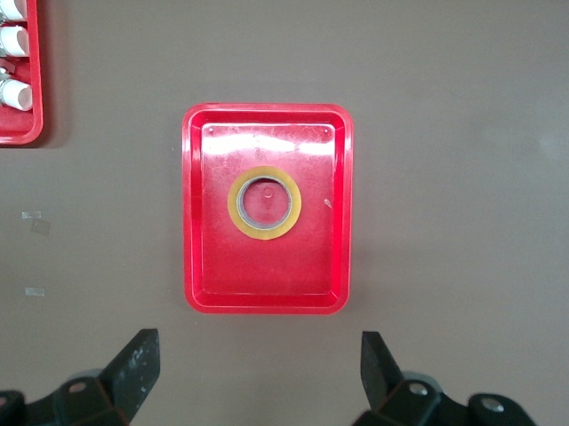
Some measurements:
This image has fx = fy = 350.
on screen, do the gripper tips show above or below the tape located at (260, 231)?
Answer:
below
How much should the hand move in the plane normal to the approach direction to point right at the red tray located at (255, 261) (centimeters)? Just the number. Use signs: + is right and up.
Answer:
(-3.7, -6.6)
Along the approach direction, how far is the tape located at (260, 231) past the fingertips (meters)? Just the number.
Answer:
0.362
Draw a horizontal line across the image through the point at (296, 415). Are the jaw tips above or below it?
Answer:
above
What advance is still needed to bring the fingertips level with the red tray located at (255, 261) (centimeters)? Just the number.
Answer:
40.7
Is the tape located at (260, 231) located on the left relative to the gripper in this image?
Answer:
yep
